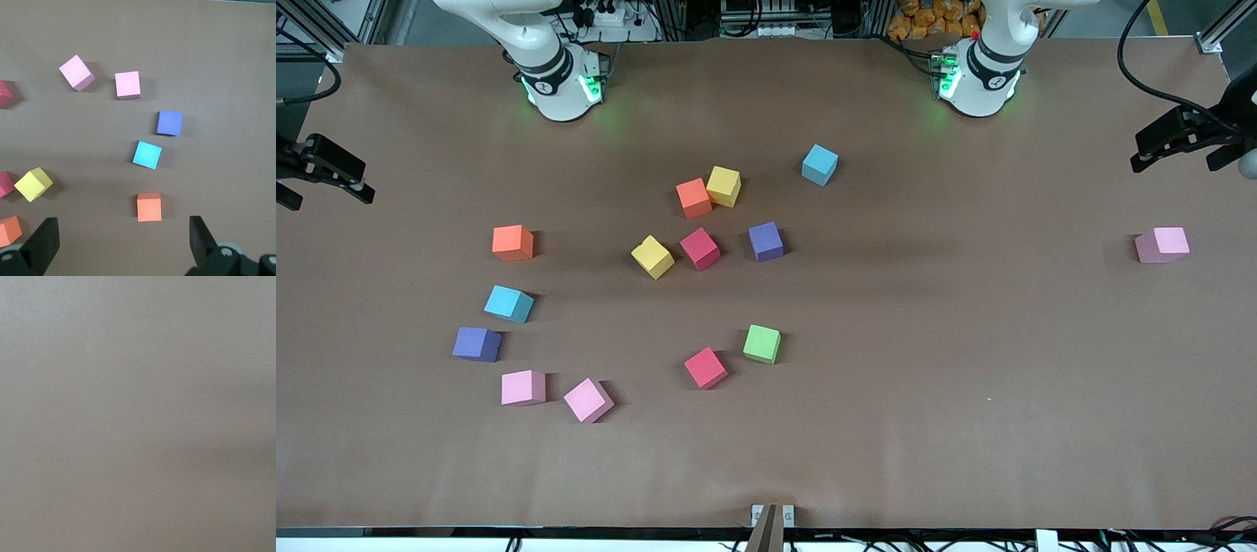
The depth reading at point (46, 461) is 67.0cm.
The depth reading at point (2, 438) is 66.3cm.
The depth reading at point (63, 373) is 64.5cm.
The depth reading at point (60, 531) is 69.1cm.
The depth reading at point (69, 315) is 63.0cm.
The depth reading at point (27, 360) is 64.1cm.
